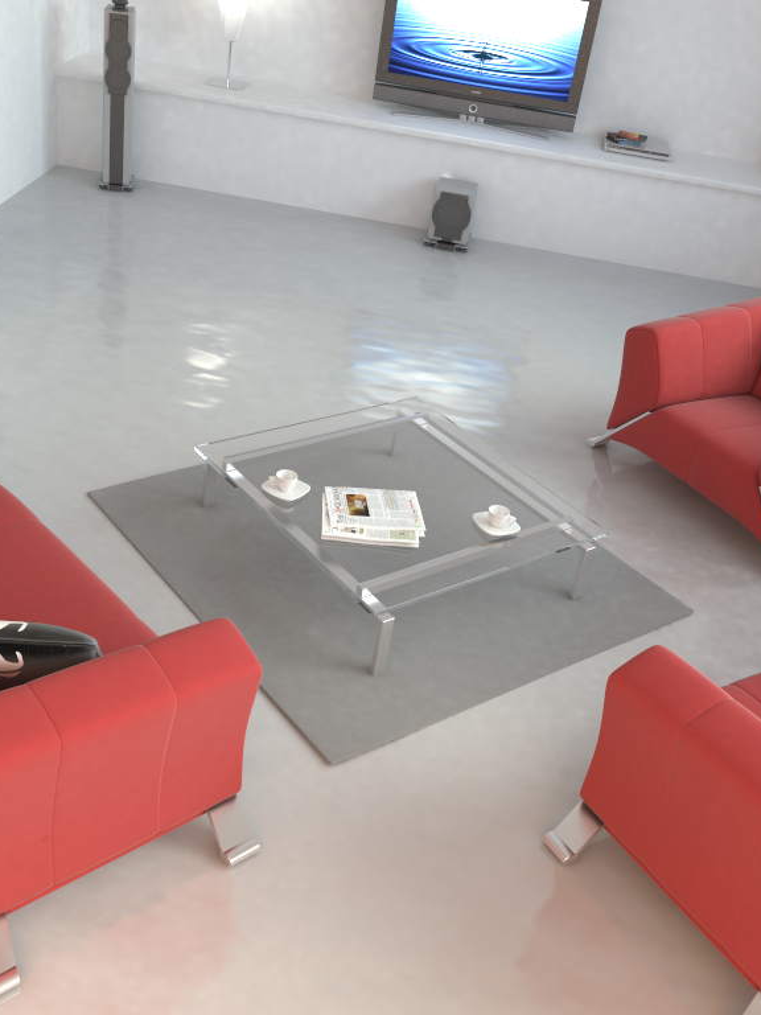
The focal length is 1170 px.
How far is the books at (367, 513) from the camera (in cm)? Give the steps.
Edge pixels: (322, 514), (423, 520)
True span ≈ 36.5 cm
Span in the image = sqrt((423 - 322)^2 + (520 - 514)^2) = 101 px
Distance = focal length * true span / span in the image = 1170 * 36.5 / 101 = 422.8 cm
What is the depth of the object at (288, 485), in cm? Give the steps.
Edge pixels: (269, 477), (296, 501)
True span ≈ 13.2 cm
Span in the image = sqrt((296 - 269)^2 + (501 - 477)^2) = 36 px
Distance = focal length * true span / span in the image = 1170 * 13.2 / 36 = 429.0 cm
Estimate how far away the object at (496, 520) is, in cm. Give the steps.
Edge pixels: (482, 530), (513, 516)
True span ≈ 12.7 cm
Span in the image = sqrt((513 - 482)^2 + (530 - 516)^2) = 34 px
Distance = focal length * true span / span in the image = 1170 * 12.7 / 34 = 437.0 cm
